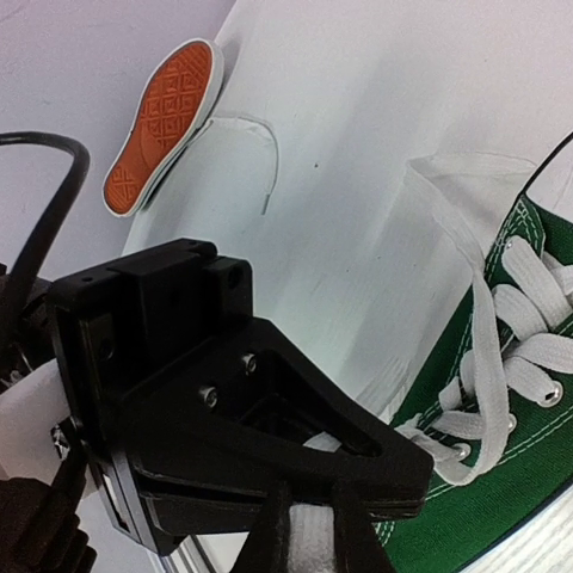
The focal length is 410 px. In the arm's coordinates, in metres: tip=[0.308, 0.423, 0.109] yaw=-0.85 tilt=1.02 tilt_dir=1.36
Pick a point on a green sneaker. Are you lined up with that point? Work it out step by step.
Green sneaker: pixel (565, 345)
Going straight down, the gripper lands at: (323, 492)
Offset right in the image ≈ 0.049 m
Offset up in the image ≈ 0.036 m
Image right, in the arm's axes = (cos(yaw), sin(yaw)) = (cos(-0.85), sin(-0.85)) = (0.660, -0.751)
Image up, in the arm's axes = (-sin(yaw), cos(yaw)) = (0.751, 0.660)
Move = offset right × image right + offset up × image up = 0.049 × (0.660, -0.751) + 0.036 × (0.751, 0.660) = (0.059, -0.013) m
Goal = tip + move = (0.308, 0.423) + (0.059, -0.013) = (0.367, 0.410) m
Length of the move = √(0.059² + (-0.013)²) = 0.060 m
Lined up (within 0.02 m)? 0.060 ≥ 0.02, so no
